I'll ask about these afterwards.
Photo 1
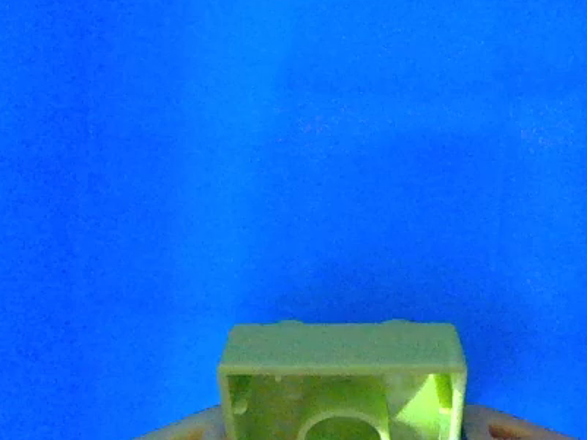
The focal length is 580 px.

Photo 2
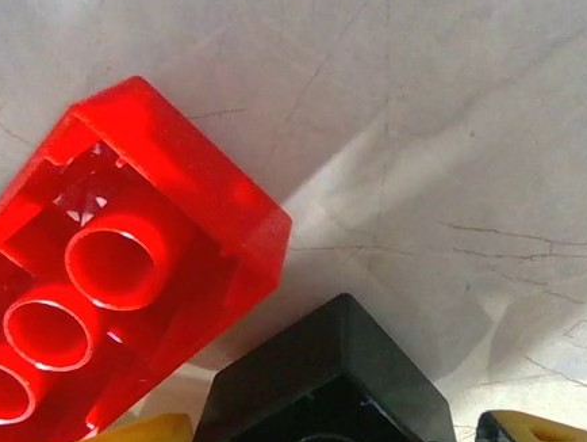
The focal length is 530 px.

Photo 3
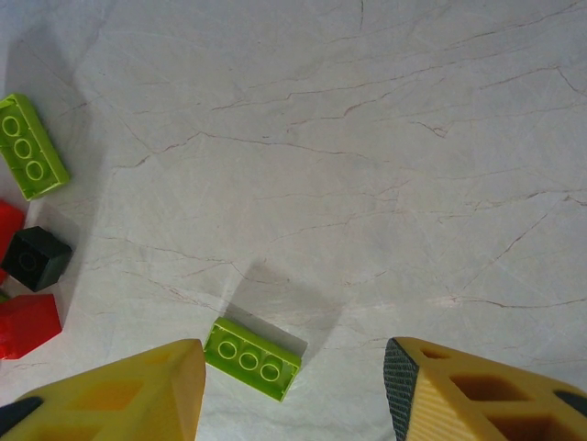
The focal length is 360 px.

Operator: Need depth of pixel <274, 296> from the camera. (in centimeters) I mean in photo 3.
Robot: Looks like 24.2 cm.
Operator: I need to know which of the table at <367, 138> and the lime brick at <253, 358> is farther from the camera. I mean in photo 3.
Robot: It would be the lime brick.
